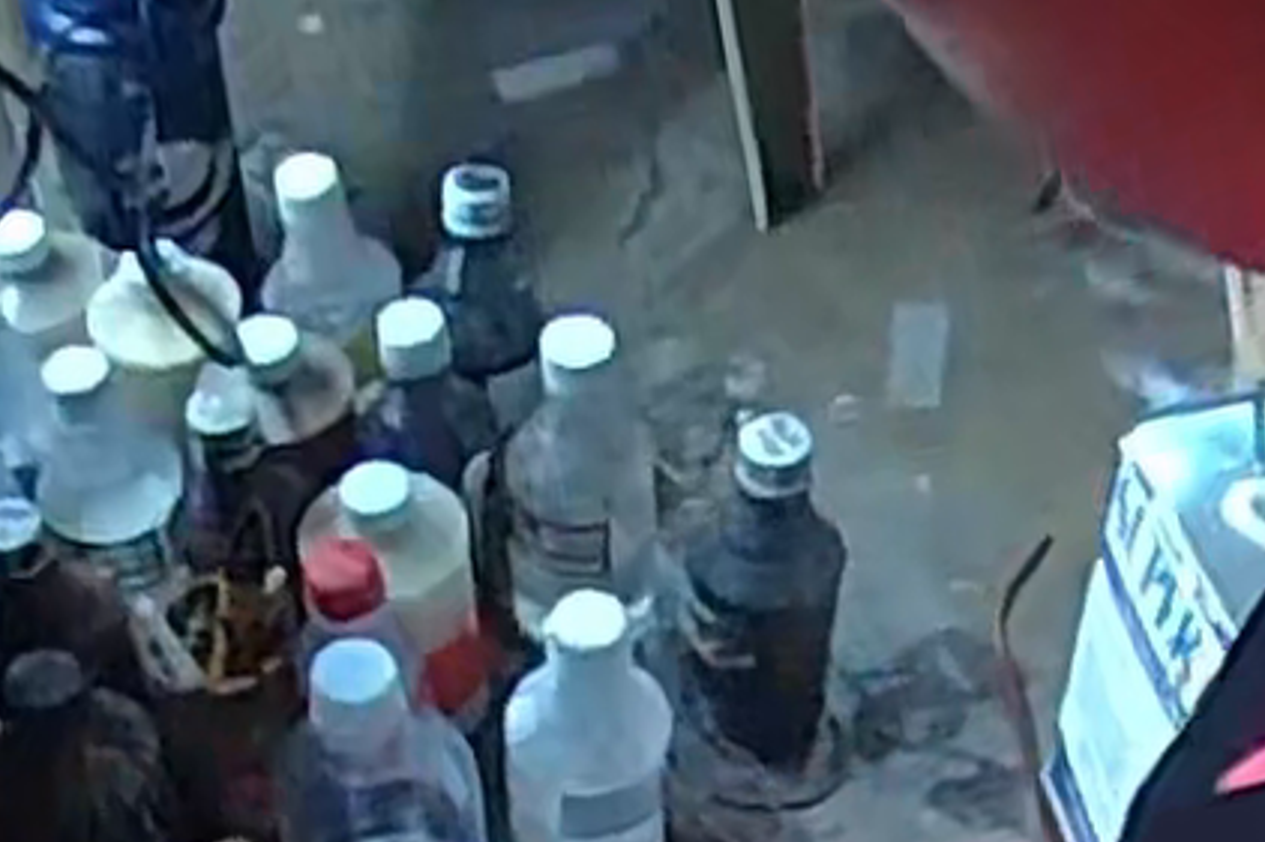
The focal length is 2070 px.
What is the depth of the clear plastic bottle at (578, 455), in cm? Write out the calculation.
Edge pixels: (570, 314), (584, 589)
Real size ≈ 12.8 cm
Size in the image = √((584 - 570)² + (589 - 314)²) = 275 px
Distance from the camera = focal length · real size / size in the image = 2070 · 12.8 / 275 = 96.3 cm
